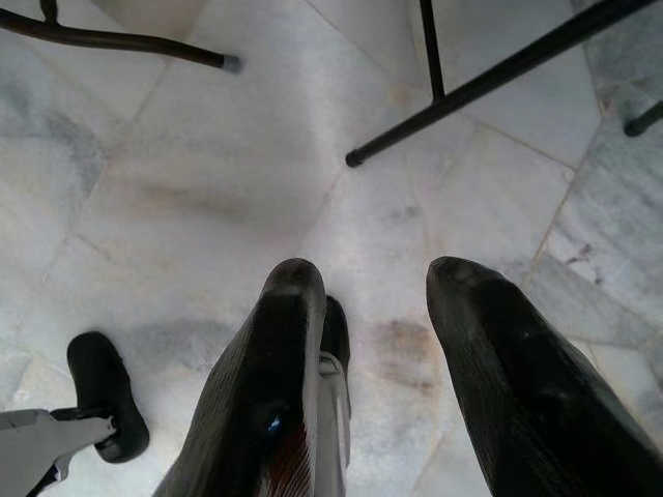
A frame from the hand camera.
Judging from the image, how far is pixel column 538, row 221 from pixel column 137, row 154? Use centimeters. 63.9 cm.
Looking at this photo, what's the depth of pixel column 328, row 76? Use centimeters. 65.6 cm.
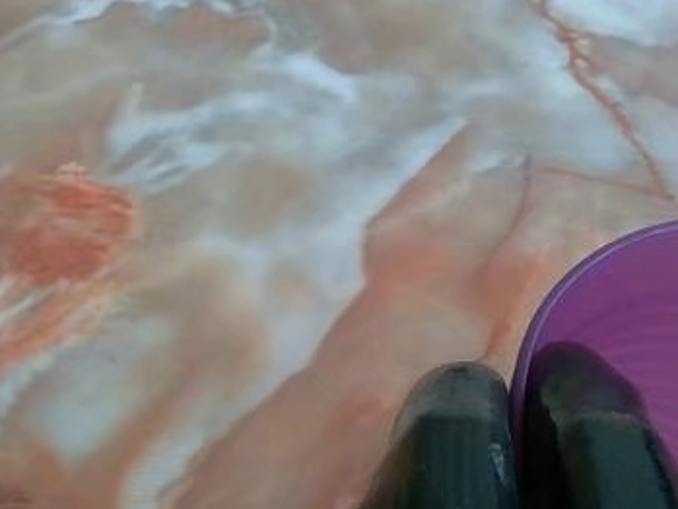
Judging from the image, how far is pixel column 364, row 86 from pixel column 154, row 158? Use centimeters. 7.1 cm.
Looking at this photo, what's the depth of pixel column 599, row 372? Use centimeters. 8.4 cm.
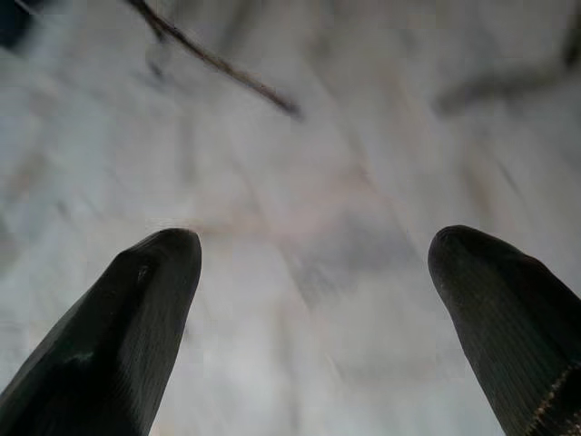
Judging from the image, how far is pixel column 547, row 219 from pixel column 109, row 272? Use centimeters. 87.7 cm.
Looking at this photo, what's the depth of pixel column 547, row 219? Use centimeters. 75.2 cm.
